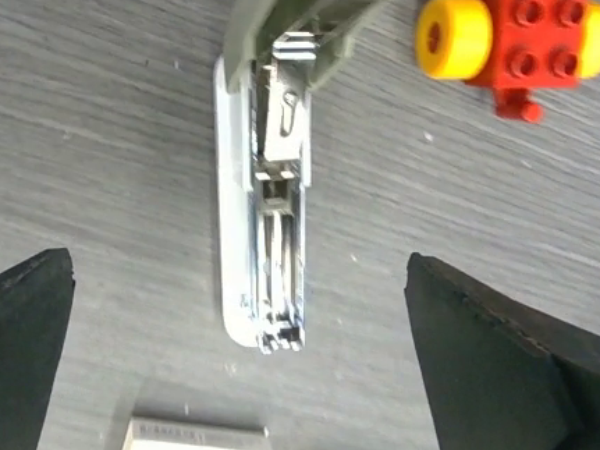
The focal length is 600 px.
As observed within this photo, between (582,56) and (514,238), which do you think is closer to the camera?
(582,56)

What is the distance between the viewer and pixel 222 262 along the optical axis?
217mm

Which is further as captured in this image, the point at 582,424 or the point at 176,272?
the point at 176,272

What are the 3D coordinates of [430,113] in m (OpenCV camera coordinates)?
(0.048, -0.041, 0.224)

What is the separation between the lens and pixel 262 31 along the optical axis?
0.143 metres

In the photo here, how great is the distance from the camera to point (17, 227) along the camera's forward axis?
0.192m

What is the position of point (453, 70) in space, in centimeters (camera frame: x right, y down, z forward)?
(5.0, -5.1, 20.0)

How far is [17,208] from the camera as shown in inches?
7.51

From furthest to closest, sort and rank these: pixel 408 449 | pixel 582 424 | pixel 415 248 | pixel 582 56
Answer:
1. pixel 408 449
2. pixel 415 248
3. pixel 582 56
4. pixel 582 424

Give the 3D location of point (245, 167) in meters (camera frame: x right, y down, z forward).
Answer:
(-0.017, -0.018, 0.184)

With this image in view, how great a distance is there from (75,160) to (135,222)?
0.095 feet

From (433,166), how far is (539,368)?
14.9cm

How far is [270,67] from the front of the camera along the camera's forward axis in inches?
6.27

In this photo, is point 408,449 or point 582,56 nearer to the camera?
point 582,56

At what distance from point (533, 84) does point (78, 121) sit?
0.488ft

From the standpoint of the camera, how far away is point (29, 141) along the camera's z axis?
7.32 inches

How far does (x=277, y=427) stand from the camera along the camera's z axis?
0.800 feet

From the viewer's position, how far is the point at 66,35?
0.592ft

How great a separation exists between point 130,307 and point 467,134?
0.459 feet

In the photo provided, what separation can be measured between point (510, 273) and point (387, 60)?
0.103 meters

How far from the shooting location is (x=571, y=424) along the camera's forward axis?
8.1 cm

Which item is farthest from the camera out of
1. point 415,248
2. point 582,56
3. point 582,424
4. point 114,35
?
point 415,248

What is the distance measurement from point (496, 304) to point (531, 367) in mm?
22
